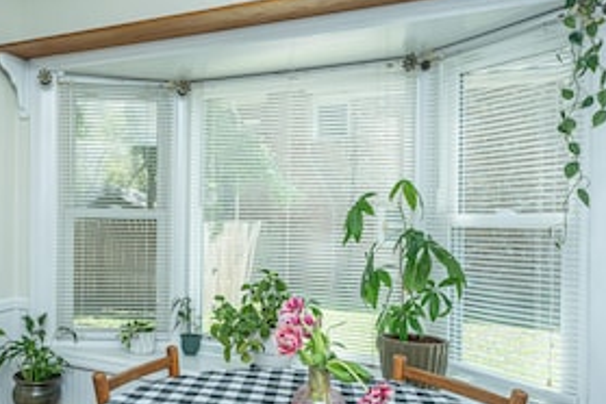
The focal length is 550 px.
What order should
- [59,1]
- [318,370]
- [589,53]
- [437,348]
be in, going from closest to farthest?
[318,370] → [589,53] → [437,348] → [59,1]

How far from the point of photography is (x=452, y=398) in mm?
1750

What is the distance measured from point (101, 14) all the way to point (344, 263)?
1.66 meters

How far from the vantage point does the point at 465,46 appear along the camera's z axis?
2491 millimetres

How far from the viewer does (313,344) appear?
1.39 metres

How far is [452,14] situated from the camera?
2174mm

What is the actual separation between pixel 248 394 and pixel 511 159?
1381 millimetres

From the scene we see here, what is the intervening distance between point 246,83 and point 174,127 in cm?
43

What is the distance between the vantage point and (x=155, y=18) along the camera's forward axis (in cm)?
239

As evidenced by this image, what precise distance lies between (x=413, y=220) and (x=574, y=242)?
0.62 m

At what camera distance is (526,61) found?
7.70ft

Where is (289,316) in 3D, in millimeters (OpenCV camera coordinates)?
(-45, 288, 1405)

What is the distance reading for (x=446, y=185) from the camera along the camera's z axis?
2557mm

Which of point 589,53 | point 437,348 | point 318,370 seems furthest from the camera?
point 437,348

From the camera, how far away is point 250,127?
9.27 ft

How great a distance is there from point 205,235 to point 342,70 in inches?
40.8

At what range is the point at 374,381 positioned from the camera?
176 centimetres

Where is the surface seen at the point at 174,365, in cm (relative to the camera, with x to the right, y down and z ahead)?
(-45, 57, 183)

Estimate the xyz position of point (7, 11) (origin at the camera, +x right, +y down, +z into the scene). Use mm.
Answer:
(-1518, -983, 2631)

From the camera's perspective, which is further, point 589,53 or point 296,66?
point 296,66

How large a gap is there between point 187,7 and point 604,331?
1973mm

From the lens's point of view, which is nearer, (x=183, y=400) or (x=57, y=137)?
(x=183, y=400)
